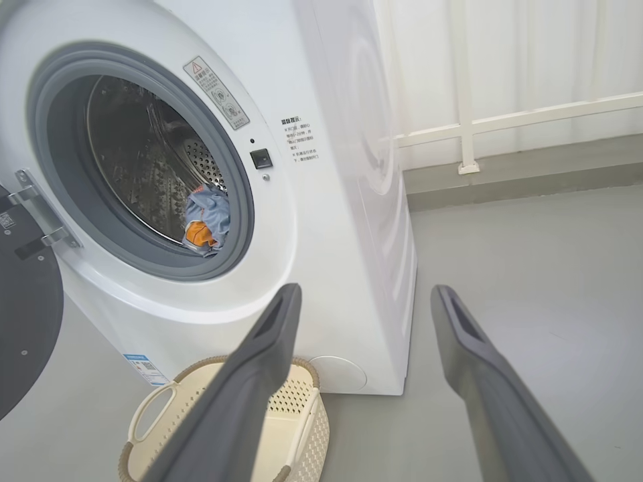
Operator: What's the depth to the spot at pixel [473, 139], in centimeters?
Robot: Around 125 cm.
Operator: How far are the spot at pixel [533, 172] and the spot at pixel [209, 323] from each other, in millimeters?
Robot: Estimated: 1072 mm.
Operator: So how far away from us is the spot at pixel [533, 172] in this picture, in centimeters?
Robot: 104 cm, roughly.
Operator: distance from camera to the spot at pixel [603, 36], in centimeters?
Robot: I'd say 93 cm.
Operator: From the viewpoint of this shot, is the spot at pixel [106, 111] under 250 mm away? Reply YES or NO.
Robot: NO.
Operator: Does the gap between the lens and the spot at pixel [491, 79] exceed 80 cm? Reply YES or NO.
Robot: YES.
